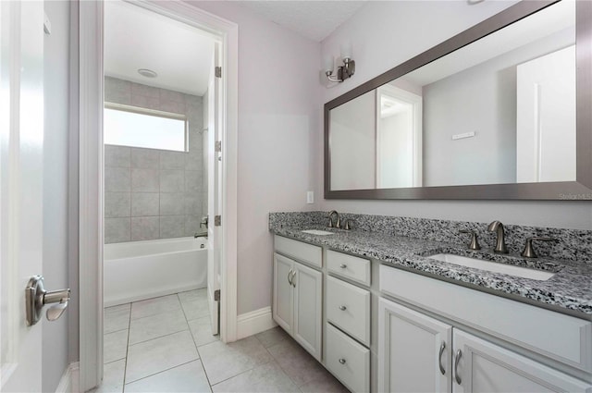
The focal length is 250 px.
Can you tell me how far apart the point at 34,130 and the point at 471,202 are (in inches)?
66.4

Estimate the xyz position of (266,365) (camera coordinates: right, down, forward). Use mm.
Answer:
(-188, 1092, 1591)

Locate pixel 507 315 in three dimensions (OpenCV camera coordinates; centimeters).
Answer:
(63, 36, 74)

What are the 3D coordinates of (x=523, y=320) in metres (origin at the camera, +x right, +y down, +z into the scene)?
(0.65, 0.36, 0.71)

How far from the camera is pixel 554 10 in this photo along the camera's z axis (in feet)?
3.44

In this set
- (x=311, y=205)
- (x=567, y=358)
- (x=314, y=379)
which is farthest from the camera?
(x=311, y=205)

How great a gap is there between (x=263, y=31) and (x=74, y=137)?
156 centimetres

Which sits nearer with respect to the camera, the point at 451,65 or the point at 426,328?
the point at 426,328

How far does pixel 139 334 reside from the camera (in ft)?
6.44

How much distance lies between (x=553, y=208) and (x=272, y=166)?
169 cm

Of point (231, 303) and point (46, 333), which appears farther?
point (231, 303)

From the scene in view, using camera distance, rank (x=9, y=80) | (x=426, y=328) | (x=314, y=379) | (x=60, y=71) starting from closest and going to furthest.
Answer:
(x=9, y=80)
(x=426, y=328)
(x=60, y=71)
(x=314, y=379)

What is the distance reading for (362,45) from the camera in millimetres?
1930

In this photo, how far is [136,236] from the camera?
131 inches

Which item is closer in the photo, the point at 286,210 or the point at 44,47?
the point at 44,47

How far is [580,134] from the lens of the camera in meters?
0.98

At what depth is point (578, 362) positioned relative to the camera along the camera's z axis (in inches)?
24.5

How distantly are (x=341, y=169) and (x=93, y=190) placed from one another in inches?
67.8

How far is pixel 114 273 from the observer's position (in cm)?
248

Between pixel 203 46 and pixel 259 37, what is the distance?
35.4 inches

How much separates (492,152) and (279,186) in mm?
1440

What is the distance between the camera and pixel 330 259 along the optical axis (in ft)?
4.68

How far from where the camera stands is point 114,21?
2.16 m
